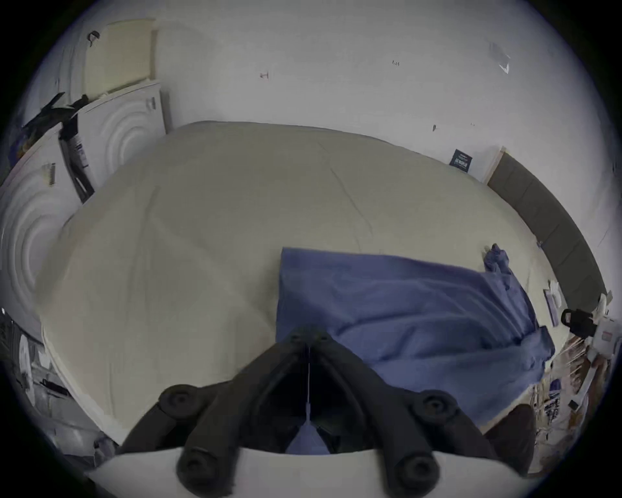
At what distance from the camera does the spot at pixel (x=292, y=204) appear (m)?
roughly 0.330m

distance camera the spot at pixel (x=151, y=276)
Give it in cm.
roughly 19.9cm

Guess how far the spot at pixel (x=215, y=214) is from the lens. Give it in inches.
roughly 11.4in

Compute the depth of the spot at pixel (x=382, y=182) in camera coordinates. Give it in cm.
roughly 45.9cm

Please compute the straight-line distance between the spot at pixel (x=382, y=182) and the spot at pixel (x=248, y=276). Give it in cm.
roughly 42.1cm

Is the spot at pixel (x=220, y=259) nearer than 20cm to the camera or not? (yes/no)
no

